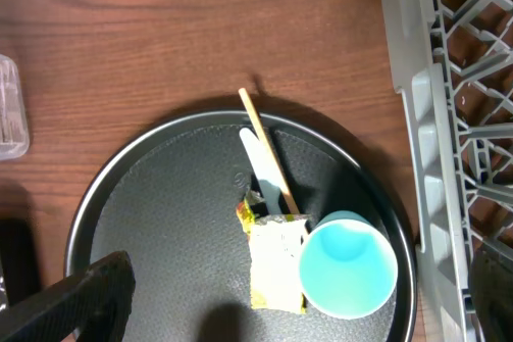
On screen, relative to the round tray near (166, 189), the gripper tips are lower.
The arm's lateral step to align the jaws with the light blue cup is 4cm right.
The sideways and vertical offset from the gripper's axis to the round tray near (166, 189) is 14cm left and 11cm down.
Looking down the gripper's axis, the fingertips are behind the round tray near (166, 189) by 23cm.
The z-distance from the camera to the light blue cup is 32cm.
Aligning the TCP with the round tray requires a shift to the left.
